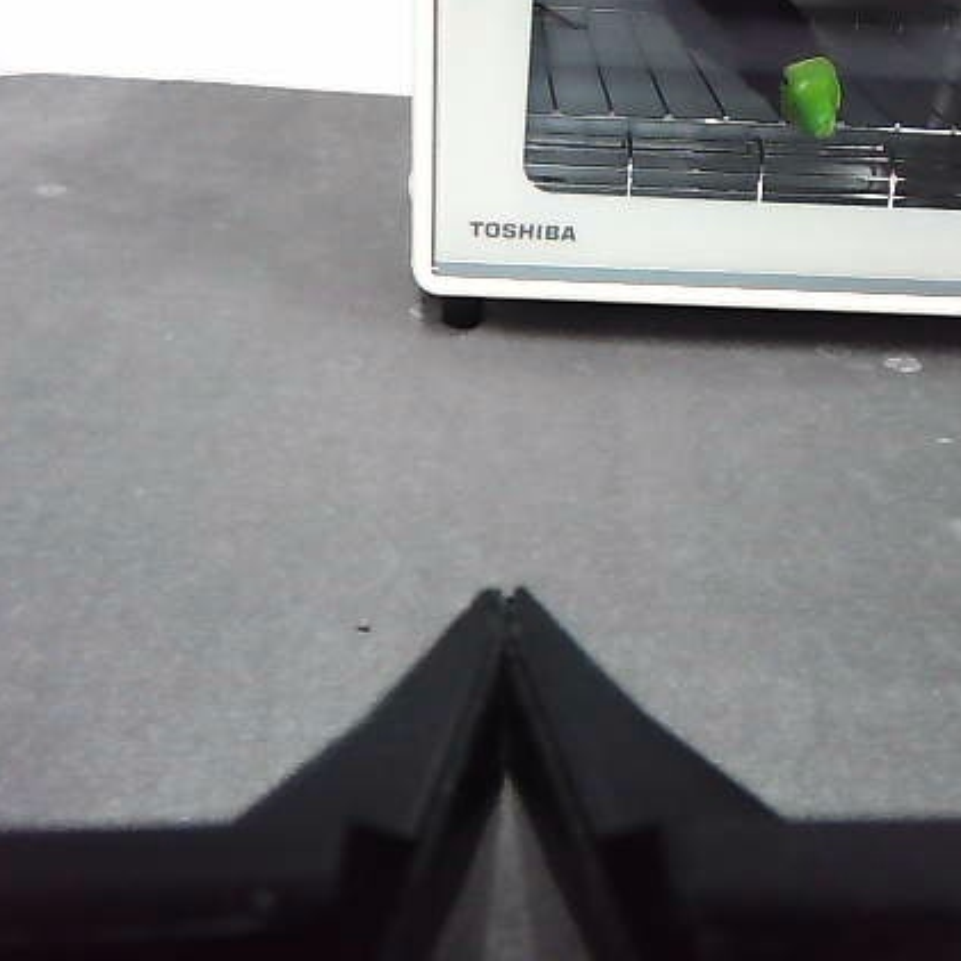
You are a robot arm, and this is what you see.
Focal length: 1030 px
The z-distance from the camera to the oven at pixel (x=806, y=94) is 37.9 cm.
Measured sideways from the fingers, the position of the oven at pixel (x=806, y=94) is 10.9 cm right.
